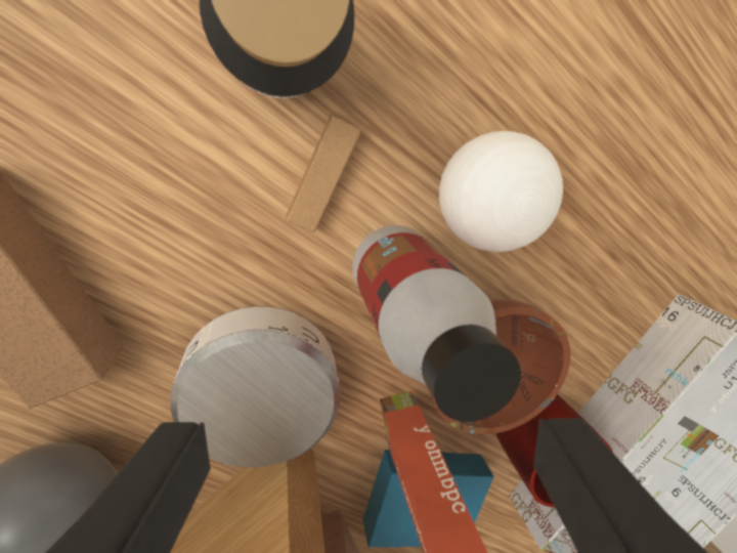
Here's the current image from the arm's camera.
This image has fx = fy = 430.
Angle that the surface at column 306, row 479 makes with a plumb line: 0 deg
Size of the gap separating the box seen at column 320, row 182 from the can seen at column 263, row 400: 1.9 inches
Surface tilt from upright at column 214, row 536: 0 deg
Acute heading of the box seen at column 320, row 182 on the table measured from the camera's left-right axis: 63 deg
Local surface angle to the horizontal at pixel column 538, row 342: 61 deg
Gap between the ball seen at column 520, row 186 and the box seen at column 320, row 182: 1.7 inches
